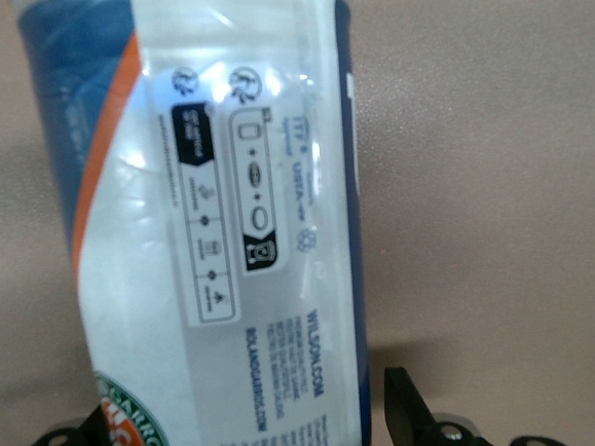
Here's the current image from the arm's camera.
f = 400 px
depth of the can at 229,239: 0.083 meters
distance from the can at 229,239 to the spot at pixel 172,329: 0.023 meters
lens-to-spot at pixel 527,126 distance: 0.144 meters
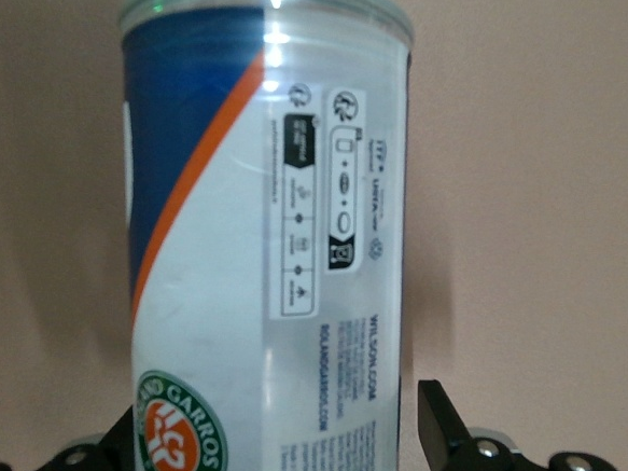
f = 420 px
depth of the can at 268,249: 0.085 meters
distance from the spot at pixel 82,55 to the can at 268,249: 0.118 meters
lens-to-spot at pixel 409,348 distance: 0.165 meters
